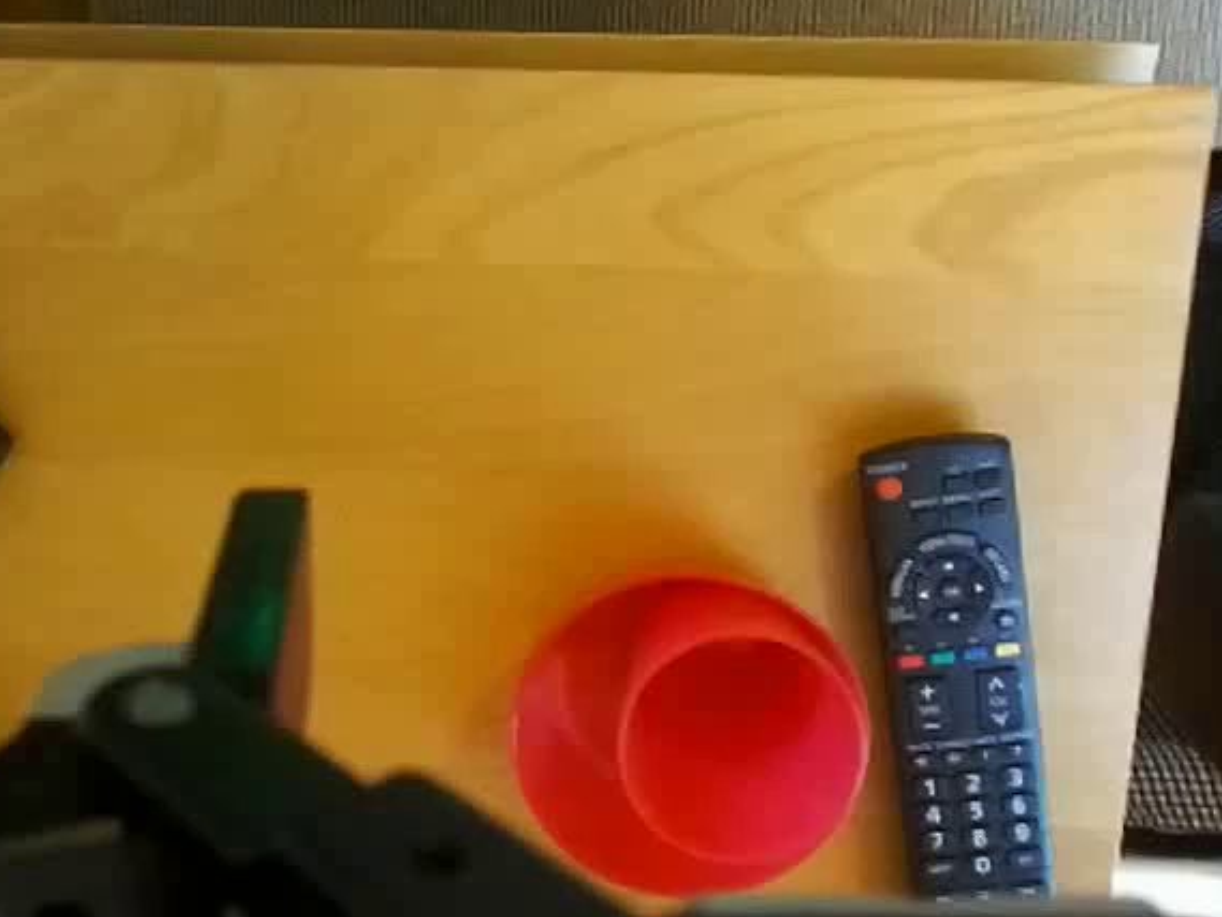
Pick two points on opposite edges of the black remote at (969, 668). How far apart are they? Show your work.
Real size ≈ 4.8 cm
Edges: (888, 676), (1031, 662)
Size in pixels = √((1031 - 888)² + (676 - 662)²) = 144 px
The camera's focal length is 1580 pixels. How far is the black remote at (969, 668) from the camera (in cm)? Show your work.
Depth = focal length · real size / size in pixels = 1580 · 4.8 / 144 = 52.7 cm
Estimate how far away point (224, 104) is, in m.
0.546
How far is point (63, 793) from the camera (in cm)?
11.3
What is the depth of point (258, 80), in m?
0.543
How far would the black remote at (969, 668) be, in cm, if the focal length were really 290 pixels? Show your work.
Depth = focal length · real size / size in pixels = 290 · 4.8 / 144 = 9.7 cm
